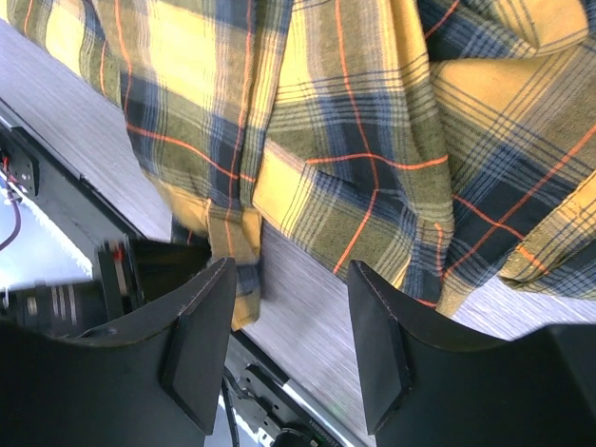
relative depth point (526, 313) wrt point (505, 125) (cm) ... 5.0
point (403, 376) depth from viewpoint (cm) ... 7.2
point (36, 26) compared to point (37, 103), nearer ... point (36, 26)
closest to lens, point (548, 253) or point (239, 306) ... point (548, 253)
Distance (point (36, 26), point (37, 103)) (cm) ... 11.7
